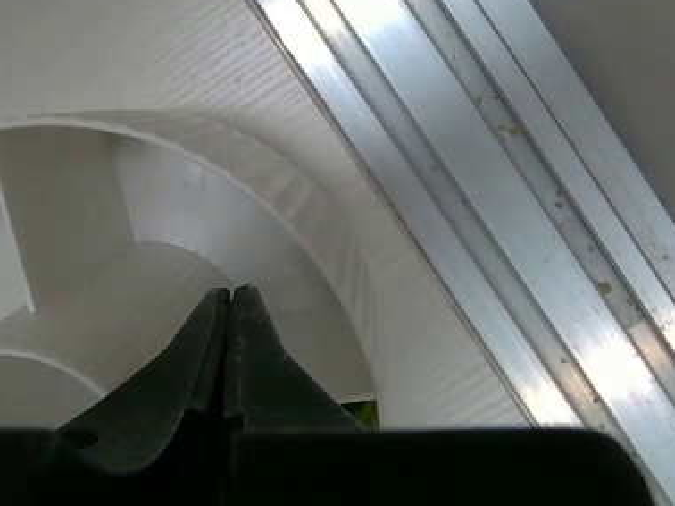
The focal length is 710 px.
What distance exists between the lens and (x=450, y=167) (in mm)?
253

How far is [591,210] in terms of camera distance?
25.6 cm

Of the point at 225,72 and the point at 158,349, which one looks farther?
the point at 225,72

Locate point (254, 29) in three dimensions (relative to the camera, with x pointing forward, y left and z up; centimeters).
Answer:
(23.3, 2.8, 7.5)

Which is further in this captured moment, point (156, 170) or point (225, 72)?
point (225, 72)

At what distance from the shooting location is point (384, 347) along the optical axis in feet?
0.833

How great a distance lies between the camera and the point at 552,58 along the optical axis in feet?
0.807

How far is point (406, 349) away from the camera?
253 millimetres

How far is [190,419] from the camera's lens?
81 millimetres

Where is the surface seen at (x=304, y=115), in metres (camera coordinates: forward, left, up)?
(0.237, 0.011, 0.047)

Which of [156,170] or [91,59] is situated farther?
[91,59]

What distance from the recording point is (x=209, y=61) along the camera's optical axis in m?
0.235

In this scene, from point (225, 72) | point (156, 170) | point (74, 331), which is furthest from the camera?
point (225, 72)

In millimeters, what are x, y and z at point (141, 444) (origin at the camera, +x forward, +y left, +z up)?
(71, 20, -19)

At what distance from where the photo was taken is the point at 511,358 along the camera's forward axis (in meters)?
0.262

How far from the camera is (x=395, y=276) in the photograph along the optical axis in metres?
0.248

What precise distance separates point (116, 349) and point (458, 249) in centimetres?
14.5

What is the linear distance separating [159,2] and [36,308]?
126mm

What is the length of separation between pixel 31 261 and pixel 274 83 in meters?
0.113

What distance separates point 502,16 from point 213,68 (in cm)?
10.0

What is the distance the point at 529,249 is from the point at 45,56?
0.605ft

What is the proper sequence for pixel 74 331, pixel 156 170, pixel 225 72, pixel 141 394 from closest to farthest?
pixel 141 394 < pixel 74 331 < pixel 156 170 < pixel 225 72

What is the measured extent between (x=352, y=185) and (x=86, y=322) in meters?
0.114
